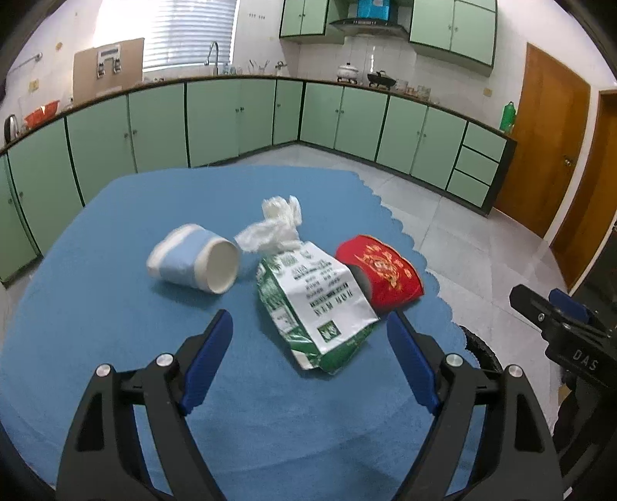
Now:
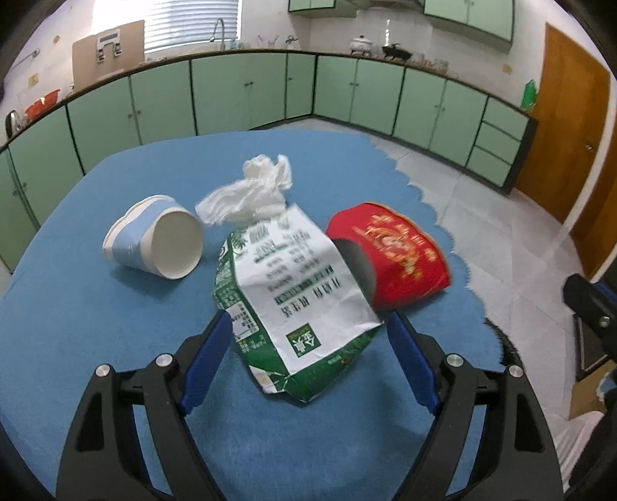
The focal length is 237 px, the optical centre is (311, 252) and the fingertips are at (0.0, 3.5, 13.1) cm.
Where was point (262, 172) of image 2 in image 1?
[281, 211]
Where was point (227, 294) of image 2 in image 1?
[276, 300]
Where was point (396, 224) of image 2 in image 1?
[383, 251]
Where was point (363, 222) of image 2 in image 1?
[360, 251]
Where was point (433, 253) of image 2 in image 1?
[410, 272]
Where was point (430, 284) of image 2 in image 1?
[408, 294]
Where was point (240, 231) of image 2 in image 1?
[272, 258]
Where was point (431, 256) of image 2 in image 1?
[408, 274]
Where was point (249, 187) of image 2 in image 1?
[276, 224]
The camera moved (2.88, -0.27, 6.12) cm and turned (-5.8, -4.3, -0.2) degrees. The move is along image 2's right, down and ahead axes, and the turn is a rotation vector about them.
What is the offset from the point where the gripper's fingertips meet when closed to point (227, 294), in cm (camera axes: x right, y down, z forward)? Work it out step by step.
Match in image 1: (276, 300)
Lens distortion: small
Without the rotation = (276, 300) rotated by (5.8, 4.3, 0.2) degrees = (294, 275)
Shift in x = 294 − 227 = 67 px
Pixels from centre = 294 − 311 = -17 px
Depth = (focal length × move right − pixels from centre × move ahead) ÷ shift = (237 × 2.88 − (-17) × 6.12) ÷ 67 = (682.56 − (-104.04)) ÷ 67 = 786.6 ÷ 67 = 11.7 cm
Right of the camera ≈ -4.4 cm
Down from the camera ≈ 2.2 cm
From the fingertips = (right, down, depth) − fingertips = (-4.4, 2.2, 11.7) − (0.0, 3.5, 13.1) = (-4.4, -1.3, -1.4) cm
Between the fingers? maybe
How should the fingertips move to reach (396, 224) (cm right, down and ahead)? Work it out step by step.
Match in image 1: (383, 251)
Lens distortion: small
Without the rotation = (383, 251) rotated by (5.8, 4.3, 0.2) degrees = (403, 227)
Shift in x = 403 − 396 = 7 px, too small to triangulate
Estimated depth ≈ 16.0 cm
Right of the camera ≈ 6.0 cm
Down from the camera ≈ -2.0 cm
From the fingertips = (right, down, depth) − fingertips = (6.0, -2.0, 16.0) − (0.0, 3.5, 13.1) = (6.0, -5.5, 2.9) cm
Between the fingers? no
